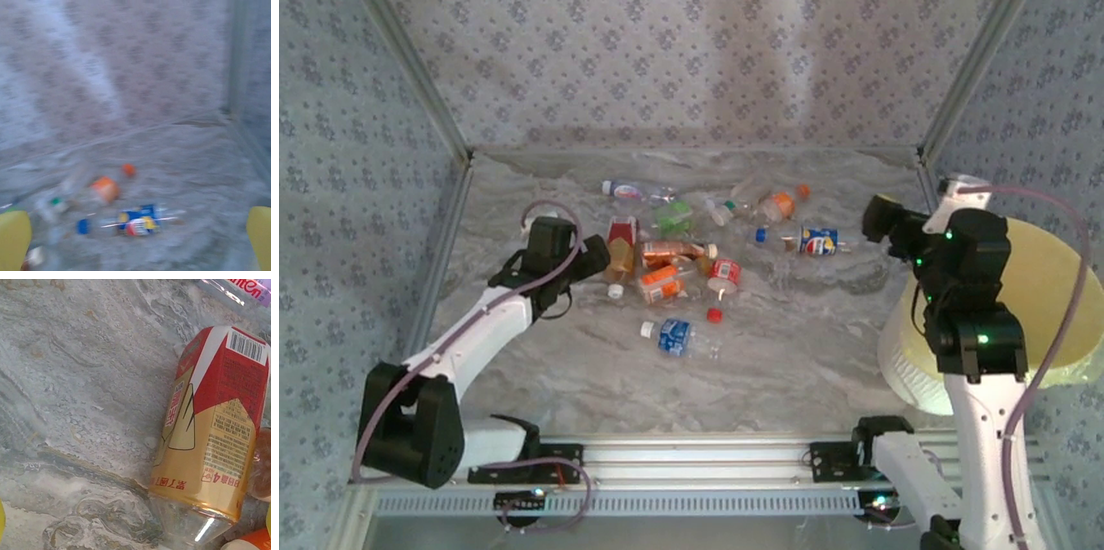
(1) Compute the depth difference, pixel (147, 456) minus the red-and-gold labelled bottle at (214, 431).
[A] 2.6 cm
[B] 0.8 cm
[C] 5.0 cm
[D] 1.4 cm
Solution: [C]
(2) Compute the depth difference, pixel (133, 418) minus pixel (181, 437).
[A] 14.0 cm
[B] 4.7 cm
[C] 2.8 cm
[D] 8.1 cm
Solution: [B]
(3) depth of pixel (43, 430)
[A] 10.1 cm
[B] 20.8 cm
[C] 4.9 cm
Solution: [B]
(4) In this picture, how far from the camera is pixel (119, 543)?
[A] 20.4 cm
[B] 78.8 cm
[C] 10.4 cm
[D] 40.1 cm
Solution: [A]
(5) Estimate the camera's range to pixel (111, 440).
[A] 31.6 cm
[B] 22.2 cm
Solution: [B]
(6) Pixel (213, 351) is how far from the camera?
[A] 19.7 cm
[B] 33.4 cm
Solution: [A]
